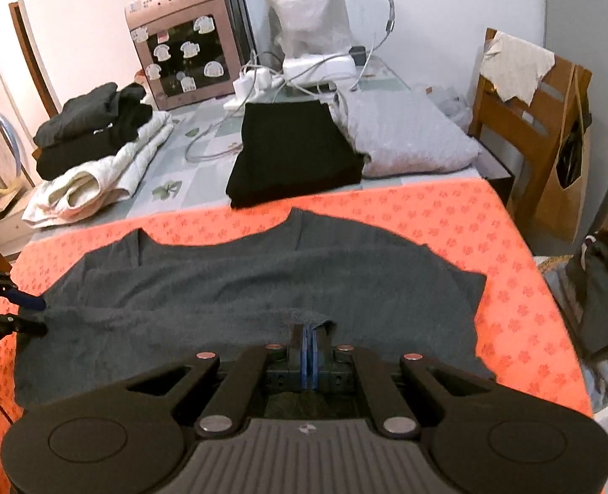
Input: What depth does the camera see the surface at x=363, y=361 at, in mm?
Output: Looks like 88 mm.
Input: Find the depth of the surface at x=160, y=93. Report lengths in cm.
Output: I'd say 73.1 cm.
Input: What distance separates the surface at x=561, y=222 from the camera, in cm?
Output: Maybe 57.4 cm.
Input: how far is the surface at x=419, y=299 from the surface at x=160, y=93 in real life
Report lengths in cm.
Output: That's roughly 84.2 cm.
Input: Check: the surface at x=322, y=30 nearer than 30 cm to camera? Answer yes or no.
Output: no
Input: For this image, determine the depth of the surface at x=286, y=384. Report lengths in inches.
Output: About 3.5 in from the camera.
